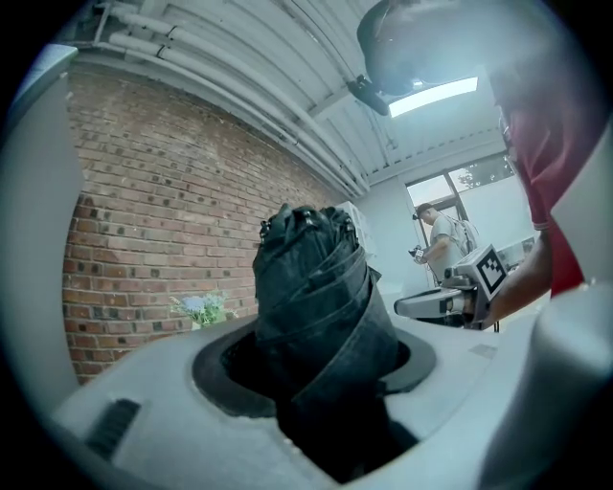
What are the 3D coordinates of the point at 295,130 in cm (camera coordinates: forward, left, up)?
(125.7, 13.7, 115.6)

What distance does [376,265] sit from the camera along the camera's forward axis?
2.28 metres

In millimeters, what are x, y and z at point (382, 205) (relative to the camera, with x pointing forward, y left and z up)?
(2577, -1430, 735)

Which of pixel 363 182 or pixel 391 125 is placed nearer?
pixel 391 125

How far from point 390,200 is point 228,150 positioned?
2706 millimetres

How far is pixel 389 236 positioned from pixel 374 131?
1778 mm

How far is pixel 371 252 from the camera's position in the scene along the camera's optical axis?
2052 millimetres

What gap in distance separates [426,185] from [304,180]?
2.41m

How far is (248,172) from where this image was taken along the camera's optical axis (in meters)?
1.01

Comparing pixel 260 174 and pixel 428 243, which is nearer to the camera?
pixel 260 174

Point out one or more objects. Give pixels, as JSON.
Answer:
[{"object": "umbrella", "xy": [312, 298]}]

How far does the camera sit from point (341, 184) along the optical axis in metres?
2.35

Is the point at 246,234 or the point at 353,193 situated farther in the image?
the point at 353,193

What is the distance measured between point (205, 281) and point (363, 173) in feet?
10.04

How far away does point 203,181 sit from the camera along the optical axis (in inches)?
28.56

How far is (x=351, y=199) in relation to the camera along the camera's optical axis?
2942 millimetres

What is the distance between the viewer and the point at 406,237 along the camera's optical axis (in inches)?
89.80

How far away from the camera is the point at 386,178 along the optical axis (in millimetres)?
2507
